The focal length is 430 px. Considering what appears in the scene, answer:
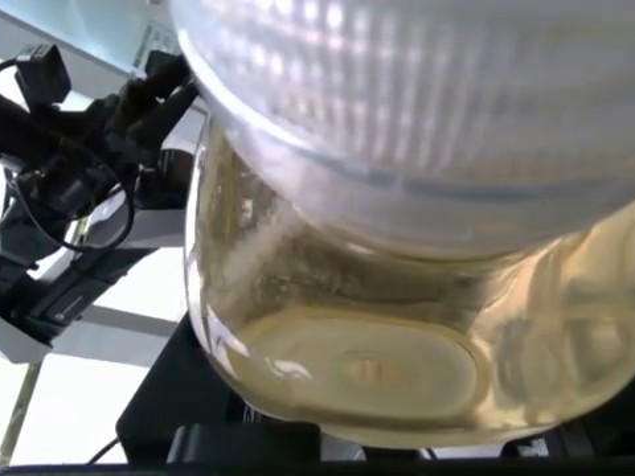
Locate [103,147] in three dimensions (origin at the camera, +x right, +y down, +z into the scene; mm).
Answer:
(-203, -87, 426)

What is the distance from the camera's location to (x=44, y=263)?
0.524m

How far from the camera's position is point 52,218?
45.8 centimetres

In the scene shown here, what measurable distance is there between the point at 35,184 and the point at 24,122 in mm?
62

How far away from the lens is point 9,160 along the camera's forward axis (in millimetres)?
417

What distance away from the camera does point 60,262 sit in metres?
0.514

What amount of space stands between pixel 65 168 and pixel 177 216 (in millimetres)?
112

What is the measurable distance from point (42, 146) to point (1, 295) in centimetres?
20.7

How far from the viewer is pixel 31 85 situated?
1.307 ft

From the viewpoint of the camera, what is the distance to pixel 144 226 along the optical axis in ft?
1.538

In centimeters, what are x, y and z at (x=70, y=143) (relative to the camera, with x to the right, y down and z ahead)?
(-23.1, -8.9, 42.0)

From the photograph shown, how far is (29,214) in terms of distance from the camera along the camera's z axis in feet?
1.478

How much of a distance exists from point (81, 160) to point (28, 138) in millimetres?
46

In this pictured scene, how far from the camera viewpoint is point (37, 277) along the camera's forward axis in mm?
529

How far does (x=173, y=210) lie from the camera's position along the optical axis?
18.58 inches

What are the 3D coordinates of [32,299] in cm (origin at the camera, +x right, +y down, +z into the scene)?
(-33.3, 7.2, 52.7)

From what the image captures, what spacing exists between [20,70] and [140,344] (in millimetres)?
1545

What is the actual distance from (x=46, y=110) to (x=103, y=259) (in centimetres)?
16.5
